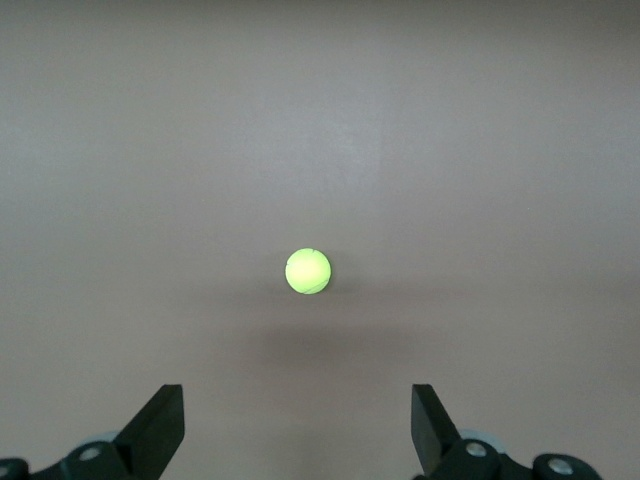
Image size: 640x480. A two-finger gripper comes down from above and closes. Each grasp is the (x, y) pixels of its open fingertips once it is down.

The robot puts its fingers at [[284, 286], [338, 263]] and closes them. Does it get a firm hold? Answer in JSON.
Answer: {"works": true}

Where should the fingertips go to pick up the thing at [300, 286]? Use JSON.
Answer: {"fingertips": [[281, 260], [335, 279]]}

